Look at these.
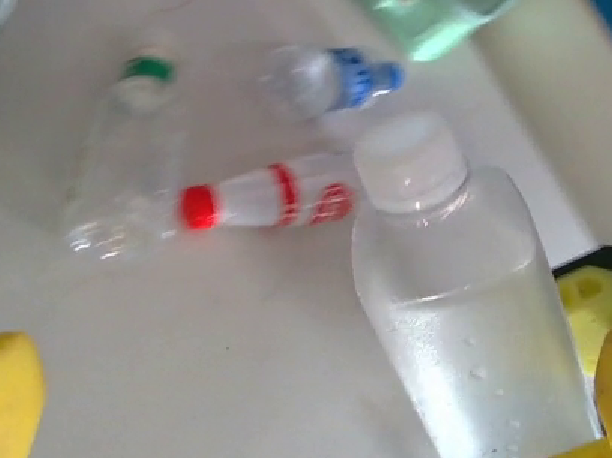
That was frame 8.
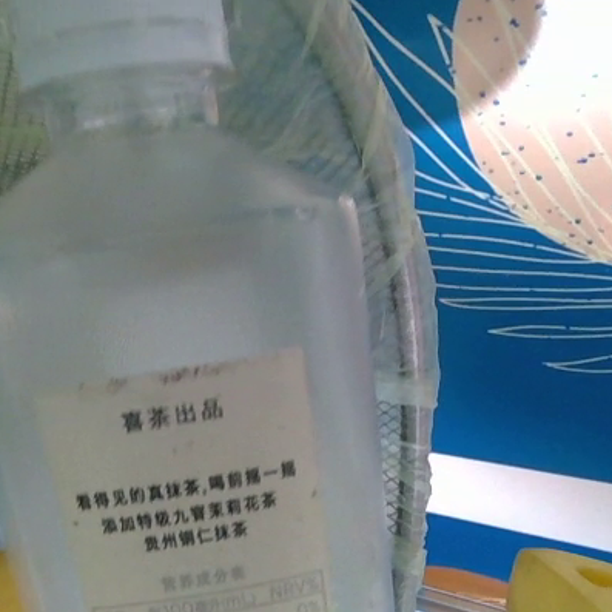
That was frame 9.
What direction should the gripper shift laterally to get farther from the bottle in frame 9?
right
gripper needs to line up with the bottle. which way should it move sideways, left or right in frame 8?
right
